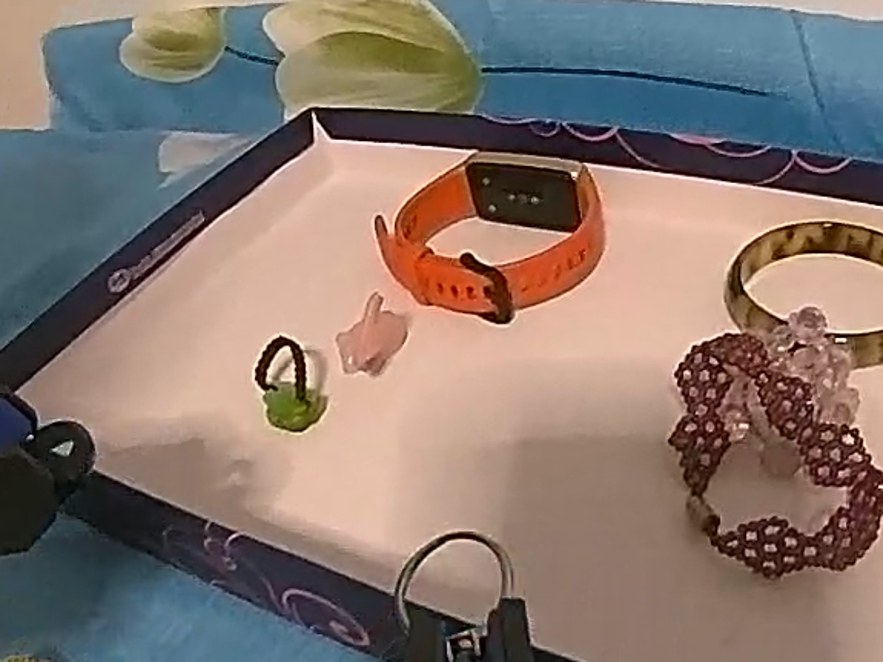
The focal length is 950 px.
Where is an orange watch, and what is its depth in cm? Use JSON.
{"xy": [490, 185], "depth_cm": 30.8}
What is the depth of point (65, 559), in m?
0.24
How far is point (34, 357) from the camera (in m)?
0.27
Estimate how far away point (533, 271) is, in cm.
27.0
